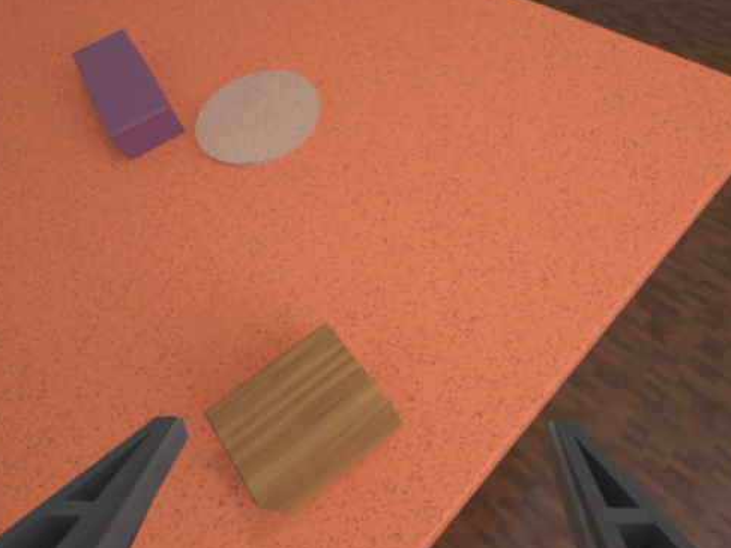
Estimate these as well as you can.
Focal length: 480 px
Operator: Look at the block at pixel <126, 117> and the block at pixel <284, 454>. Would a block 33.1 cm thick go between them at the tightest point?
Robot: No.
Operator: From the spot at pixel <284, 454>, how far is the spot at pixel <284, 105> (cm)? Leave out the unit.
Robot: 25.7
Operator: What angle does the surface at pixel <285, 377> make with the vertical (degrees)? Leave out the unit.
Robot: 90
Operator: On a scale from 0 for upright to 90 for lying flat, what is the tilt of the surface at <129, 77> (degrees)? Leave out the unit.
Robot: 90
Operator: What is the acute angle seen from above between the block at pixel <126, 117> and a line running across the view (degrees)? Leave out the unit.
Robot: 60
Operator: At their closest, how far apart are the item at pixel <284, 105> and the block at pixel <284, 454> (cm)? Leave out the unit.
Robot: 15.5
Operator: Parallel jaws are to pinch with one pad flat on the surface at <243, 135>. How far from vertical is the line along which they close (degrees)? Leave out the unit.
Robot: 0
